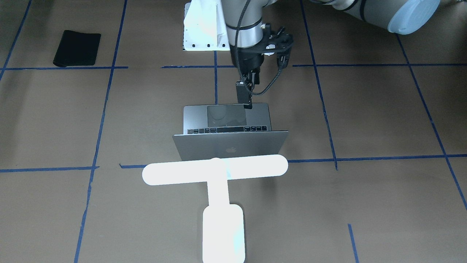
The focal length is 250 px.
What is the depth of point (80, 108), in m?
0.895
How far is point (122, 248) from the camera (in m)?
0.722
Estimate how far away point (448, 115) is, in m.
0.959
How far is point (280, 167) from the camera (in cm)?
48.1
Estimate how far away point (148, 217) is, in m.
0.757
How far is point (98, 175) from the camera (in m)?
0.807
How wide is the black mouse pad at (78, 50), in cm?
13.7
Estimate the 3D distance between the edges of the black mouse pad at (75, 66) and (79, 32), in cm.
16.3
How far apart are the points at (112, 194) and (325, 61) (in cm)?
92.8
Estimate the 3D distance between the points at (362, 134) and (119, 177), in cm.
84.6
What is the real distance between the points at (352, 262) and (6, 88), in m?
1.300
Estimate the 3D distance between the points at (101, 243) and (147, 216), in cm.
14.3
